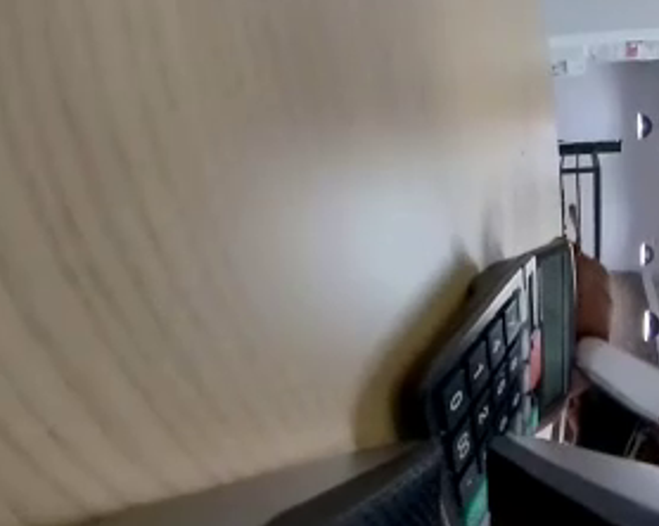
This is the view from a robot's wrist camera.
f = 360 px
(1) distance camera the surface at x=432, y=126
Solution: 5.0 inches.
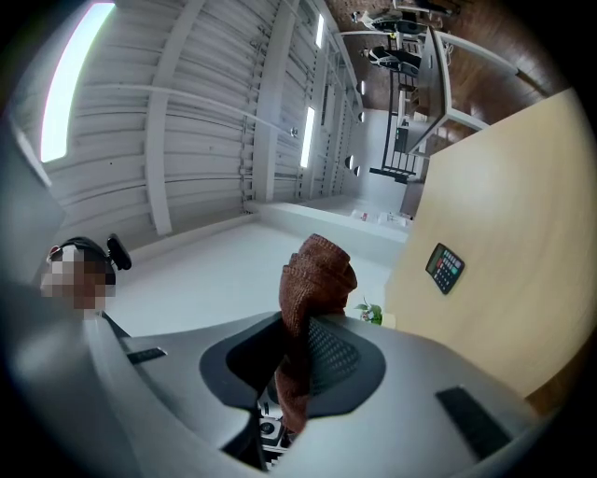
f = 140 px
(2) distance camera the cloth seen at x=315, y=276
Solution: 3.7 inches.
